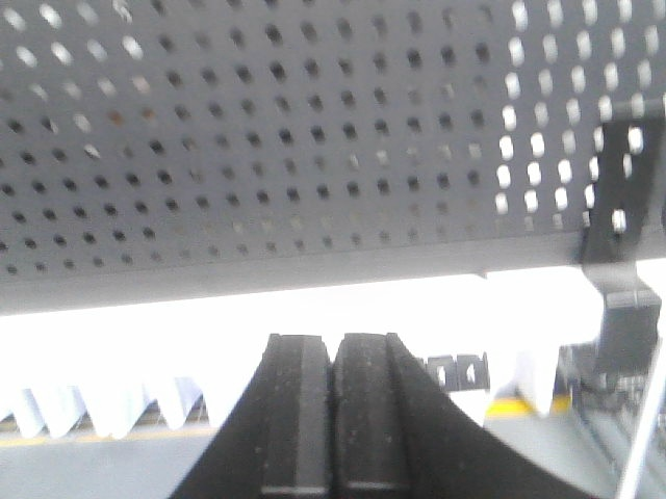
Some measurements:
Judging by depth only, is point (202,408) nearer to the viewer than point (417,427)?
no

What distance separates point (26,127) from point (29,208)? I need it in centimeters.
4.6

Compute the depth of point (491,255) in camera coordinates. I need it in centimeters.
29.6

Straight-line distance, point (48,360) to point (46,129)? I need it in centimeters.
12.7

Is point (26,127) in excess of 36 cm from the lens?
no

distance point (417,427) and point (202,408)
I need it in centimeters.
132.9

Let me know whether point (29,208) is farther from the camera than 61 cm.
no

